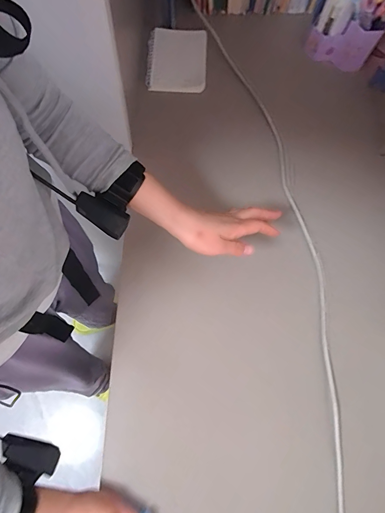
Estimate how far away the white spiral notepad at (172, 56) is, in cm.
67.3
